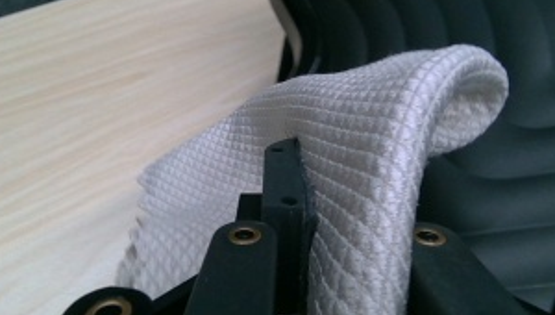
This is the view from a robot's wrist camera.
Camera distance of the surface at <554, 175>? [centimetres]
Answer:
13.5 centimetres.
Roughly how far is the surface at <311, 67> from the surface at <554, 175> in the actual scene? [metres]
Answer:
0.108 metres.
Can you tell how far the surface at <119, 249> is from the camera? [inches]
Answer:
9.9 inches.
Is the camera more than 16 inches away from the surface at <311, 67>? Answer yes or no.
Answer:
No.
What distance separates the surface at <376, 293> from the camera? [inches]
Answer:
2.6 inches.
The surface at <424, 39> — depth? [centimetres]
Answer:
18.3 centimetres.
